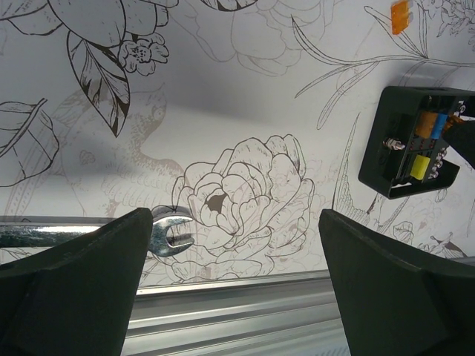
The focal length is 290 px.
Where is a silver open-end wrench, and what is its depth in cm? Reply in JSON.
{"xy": [37, 231], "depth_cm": 15.9}
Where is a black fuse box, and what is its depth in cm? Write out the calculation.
Position in the image: (403, 165)
Endpoints: (402, 197), (430, 88)
Size in pixels = √((430 − 402)² + (197 − 88)²) = 113 px
Real size ≈ 9.0 cm
Distance from the camera = focal length × real size ÷ size in pixels = 290 × 9.0 ÷ 113 = 23.1 cm
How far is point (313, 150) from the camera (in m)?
0.223
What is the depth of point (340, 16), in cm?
18.3
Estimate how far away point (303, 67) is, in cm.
18.8
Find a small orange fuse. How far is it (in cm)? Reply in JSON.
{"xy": [399, 10], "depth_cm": 19.9}
